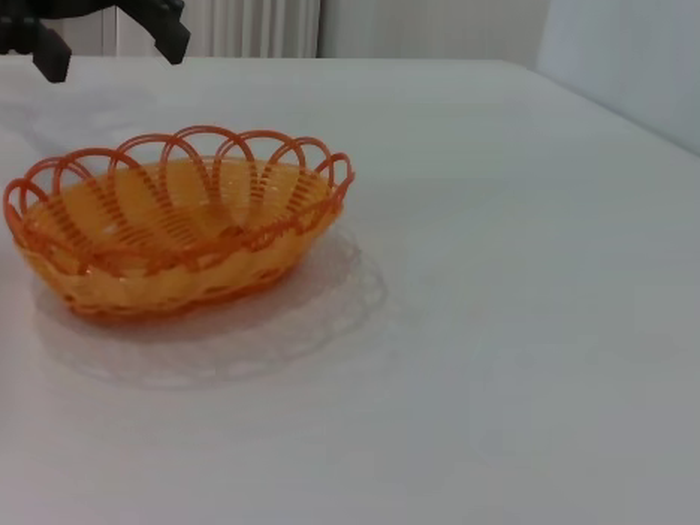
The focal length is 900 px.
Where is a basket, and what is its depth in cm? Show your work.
Position in the image: (163, 237)
Edges: (24, 257), (350, 181)
Size in pixels = sqrt((350 - 24)^2 + (257 - 181)^2) = 335 px
Real size ≈ 15.1 cm
Depth = focal length * real size / size in pixels = 900 * 15.1 / 335 = 40.6 cm
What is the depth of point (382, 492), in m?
0.30
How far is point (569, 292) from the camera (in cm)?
44.8
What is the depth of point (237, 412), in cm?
33.4
